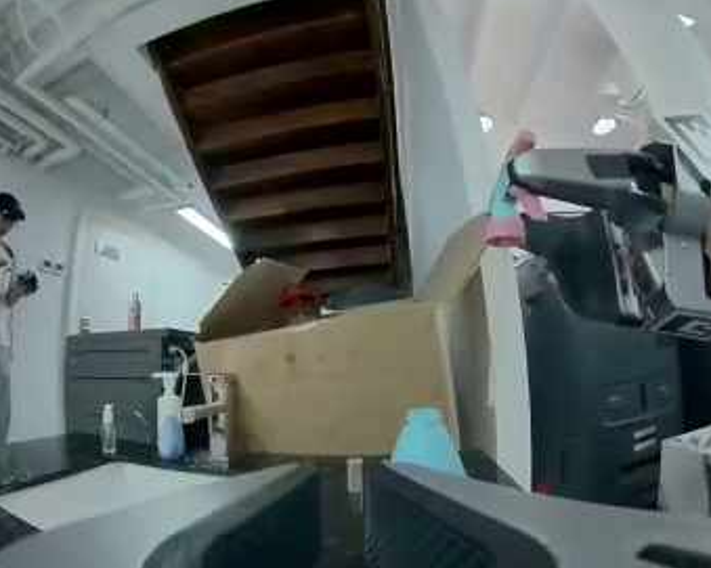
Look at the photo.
Input: Could you check which is nearer to the camera, the spot at 235,200 or the bottle at 424,441?
Output: bottle at 424,441
Input: Please estimate how far the bottle at 424,441 lies from the spot at 466,290. [cm] Digits only.
Output: 83.3
Input: Going by depth from the camera, is the spot at 395,76 the nearer one relative to the spot at 196,338?
Output: no
